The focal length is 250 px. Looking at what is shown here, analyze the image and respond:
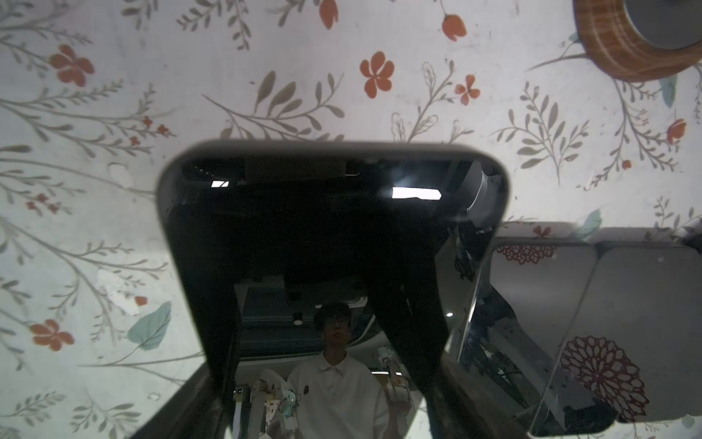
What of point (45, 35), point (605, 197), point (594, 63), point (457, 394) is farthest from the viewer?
point (605, 197)

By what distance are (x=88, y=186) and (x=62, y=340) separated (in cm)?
8.4

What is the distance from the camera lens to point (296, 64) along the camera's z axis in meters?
0.108

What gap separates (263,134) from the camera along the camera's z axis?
114mm

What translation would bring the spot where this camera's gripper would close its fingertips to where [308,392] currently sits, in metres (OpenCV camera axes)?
(-0.008, 0.014, 0.002)

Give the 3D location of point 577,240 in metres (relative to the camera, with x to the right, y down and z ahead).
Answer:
(0.146, 0.013, 0.144)

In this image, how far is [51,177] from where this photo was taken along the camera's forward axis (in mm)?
109

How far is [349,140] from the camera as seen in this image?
118 mm

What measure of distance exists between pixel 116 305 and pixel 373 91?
165 mm

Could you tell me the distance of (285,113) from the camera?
0.113 m

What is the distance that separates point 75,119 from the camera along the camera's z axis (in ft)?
0.344

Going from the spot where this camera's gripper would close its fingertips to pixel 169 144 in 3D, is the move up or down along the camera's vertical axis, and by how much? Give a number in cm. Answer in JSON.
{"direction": "up", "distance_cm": 8.1}

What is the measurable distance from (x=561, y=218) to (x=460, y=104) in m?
0.091

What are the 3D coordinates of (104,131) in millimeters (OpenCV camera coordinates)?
(-98, -35, 107)

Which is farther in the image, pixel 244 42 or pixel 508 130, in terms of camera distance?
pixel 508 130

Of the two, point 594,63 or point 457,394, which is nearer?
point 457,394

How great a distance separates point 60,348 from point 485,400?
7.82 inches

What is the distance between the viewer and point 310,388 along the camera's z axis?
0.317 ft

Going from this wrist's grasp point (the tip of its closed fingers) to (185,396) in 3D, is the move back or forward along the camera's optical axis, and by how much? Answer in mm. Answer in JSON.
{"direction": "back", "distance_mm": 29}

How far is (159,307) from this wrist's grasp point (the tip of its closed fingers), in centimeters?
9.8

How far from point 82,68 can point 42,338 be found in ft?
0.431

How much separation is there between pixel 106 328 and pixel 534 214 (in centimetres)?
24.4

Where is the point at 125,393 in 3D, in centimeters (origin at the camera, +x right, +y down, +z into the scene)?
(-11.9, 9.7, 14.4)

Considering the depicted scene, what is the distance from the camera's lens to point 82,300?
126 millimetres

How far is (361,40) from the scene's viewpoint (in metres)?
0.108

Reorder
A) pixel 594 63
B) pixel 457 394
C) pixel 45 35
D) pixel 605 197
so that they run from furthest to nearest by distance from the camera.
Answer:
pixel 605 197 > pixel 594 63 > pixel 45 35 > pixel 457 394

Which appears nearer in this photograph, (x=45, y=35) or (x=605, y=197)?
(x=45, y=35)
